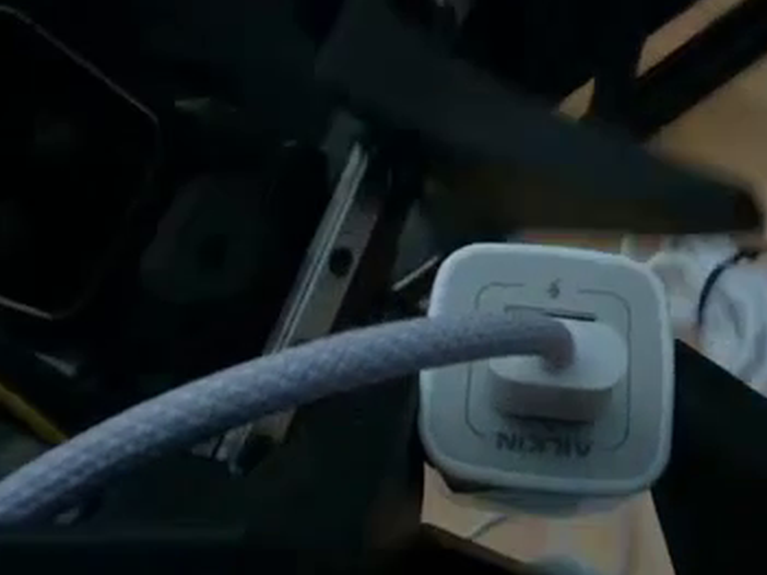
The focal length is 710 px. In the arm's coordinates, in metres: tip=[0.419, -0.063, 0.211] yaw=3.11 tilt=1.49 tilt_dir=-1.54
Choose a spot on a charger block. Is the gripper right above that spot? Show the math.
Charger block: pixel (547, 468)
Going straight down, the gripper lands: below the image
Offset right in the image ≈ 0.004 m
Offset up in the image ≈ -0.029 m (as if seen from straight overhead; perspective puts the point's pixel above the landing spot)
Image right, in the arm's axes = (cos(yaw), sin(yaw)) = (cos(3.11), sin(3.11)) = (-1.000, 0.032)
Image up, in the arm's axes = (-sin(yaw), cos(yaw)) = (-0.032, -1.000)
Move = offset right × image right + offset up × image up = 0.004 × (-1.000, 0.032) + (-0.029) × (-0.032, -1.000) = (-0.003, 0.029) m
Target = tip + move = (0.419, -0.063) + (-0.003, 0.029) = (0.416, -0.034) m
Length of the move = √((-0.003)² + 0.029²) = 0.029 m
Lined up (within 0.02 m)? 0.029 ≥ 0.02, so no
